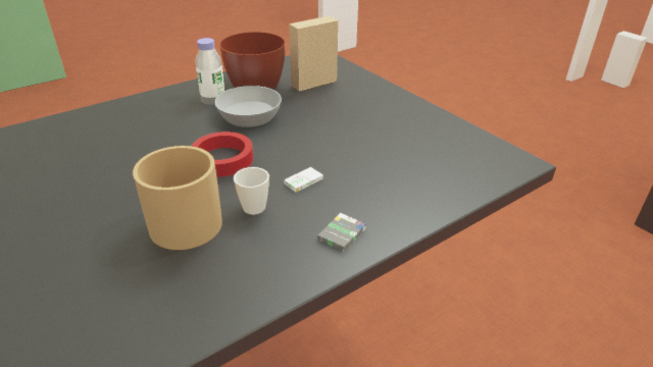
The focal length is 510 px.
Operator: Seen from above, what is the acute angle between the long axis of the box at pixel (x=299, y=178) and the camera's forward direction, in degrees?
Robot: 48
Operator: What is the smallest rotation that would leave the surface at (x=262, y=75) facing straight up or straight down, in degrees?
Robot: 78
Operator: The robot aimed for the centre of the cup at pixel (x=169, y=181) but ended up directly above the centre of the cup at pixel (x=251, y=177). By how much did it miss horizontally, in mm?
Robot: 98
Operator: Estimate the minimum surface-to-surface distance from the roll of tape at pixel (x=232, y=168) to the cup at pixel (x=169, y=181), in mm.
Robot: 70
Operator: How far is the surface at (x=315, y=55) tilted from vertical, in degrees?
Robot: 0
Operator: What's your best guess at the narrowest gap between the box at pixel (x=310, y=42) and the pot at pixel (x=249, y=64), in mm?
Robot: 10
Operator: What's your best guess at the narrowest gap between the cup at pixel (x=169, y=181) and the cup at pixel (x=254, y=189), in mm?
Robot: 24
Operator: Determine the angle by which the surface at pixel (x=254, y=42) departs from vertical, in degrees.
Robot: 5
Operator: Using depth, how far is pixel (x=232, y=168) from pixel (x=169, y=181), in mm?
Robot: 115
